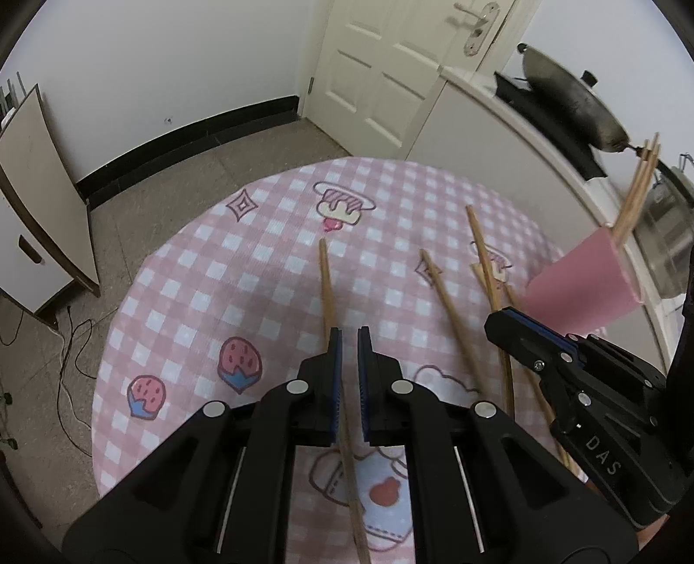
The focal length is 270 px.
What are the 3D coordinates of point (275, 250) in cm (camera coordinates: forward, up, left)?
(18.0, 2.1, 4.9)

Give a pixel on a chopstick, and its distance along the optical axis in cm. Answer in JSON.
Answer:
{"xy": [326, 278], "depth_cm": 18.0}

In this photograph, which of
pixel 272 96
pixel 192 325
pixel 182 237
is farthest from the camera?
pixel 272 96

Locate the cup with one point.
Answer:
(583, 287)

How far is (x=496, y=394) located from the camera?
17.0cm

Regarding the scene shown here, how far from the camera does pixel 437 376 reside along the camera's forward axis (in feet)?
0.549

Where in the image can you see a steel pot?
[670,243]

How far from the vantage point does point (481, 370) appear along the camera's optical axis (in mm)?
177

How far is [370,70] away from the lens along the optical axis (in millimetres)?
927

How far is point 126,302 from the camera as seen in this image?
134mm

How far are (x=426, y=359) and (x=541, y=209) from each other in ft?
1.276

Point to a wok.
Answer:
(565, 104)

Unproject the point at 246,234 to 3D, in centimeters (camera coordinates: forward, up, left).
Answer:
(17.9, 3.3, 7.1)

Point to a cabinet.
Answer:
(34, 226)

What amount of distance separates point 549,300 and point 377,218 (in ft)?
0.572

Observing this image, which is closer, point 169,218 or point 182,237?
point 182,237

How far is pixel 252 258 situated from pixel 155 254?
74 mm

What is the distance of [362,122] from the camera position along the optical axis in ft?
3.769

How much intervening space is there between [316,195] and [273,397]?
6.85 inches

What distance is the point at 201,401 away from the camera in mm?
125

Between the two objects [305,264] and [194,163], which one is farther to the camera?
[194,163]

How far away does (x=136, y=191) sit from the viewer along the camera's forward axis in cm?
91.7
